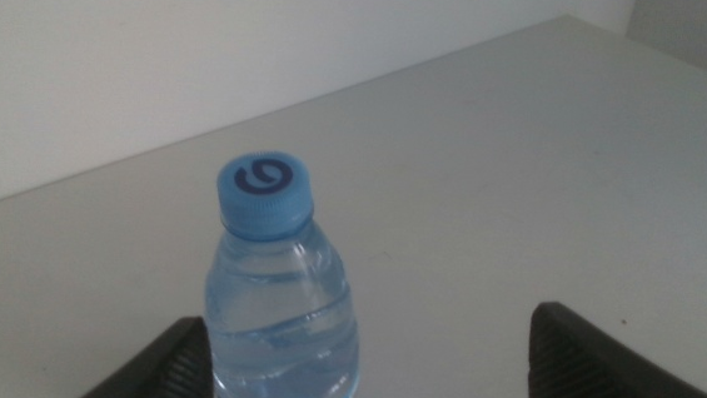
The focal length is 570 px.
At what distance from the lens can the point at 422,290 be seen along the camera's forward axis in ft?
1.194

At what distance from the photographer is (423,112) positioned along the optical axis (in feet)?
1.788

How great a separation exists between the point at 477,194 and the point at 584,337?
354mm

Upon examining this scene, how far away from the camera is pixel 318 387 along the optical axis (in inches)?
8.94

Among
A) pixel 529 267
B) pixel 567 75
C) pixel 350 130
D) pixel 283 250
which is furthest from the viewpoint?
pixel 567 75

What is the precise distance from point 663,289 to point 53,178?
46.2 cm

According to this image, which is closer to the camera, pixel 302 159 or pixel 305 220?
pixel 305 220

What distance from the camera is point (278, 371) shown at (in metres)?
0.213

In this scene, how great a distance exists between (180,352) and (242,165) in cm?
9.2

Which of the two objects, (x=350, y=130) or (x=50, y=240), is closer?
(x=50, y=240)

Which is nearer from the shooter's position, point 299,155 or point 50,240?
point 50,240

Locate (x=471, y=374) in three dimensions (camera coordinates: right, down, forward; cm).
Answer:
(6.6, 9.9, 31.5)

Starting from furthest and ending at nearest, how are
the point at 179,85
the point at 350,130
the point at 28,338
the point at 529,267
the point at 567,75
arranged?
the point at 567,75 > the point at 350,130 > the point at 179,85 > the point at 529,267 > the point at 28,338

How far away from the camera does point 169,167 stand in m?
0.469

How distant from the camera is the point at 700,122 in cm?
53.4

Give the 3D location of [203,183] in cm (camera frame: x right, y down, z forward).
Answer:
(-11.9, -1.2, 45.3)

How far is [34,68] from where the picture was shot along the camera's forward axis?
0.409 m

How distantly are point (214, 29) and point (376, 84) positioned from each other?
7.27 inches

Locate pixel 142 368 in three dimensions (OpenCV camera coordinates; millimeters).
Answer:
(-34, 28, 92)

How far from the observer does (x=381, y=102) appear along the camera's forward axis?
0.559 meters

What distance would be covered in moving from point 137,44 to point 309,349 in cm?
32.0

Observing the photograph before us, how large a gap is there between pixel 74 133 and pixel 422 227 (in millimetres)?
282

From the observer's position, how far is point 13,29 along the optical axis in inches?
15.25
